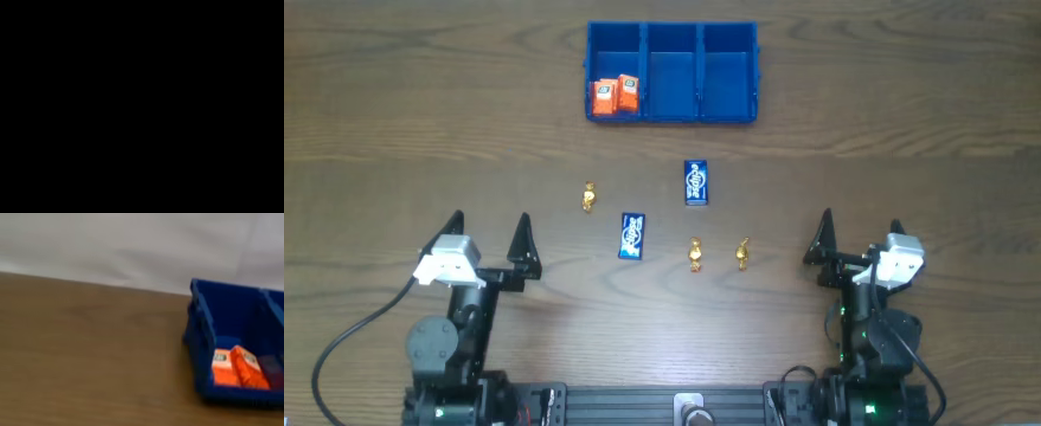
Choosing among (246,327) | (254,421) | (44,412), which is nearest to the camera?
(44,412)

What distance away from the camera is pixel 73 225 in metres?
0.58

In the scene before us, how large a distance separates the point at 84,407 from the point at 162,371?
0.365 ft

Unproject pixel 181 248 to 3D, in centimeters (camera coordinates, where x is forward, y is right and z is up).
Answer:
(59.9, 6.4, 11.3)

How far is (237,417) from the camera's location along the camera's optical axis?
402mm

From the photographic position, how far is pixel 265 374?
1.445 ft

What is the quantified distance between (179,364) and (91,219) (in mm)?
264

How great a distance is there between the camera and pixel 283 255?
23.98 inches

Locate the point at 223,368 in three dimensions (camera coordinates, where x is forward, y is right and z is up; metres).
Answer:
(0.429, 0.093, -0.055)

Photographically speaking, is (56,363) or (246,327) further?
(246,327)

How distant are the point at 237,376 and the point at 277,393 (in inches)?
1.90

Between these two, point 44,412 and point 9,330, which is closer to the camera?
point 44,412

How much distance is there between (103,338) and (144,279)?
170mm

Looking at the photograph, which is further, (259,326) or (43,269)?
(43,269)

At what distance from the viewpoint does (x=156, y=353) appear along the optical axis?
1.592ft

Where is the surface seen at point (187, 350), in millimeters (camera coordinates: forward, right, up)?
(501, 61, -40)

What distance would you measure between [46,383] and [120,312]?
0.19 m

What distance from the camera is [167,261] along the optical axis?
0.61m

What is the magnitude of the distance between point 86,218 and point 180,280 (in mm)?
181

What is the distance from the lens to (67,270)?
2.028 feet

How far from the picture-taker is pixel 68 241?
0.59 metres

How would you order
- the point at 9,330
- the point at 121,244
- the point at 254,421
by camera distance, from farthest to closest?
the point at 121,244 → the point at 9,330 → the point at 254,421

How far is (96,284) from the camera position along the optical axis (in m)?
0.63
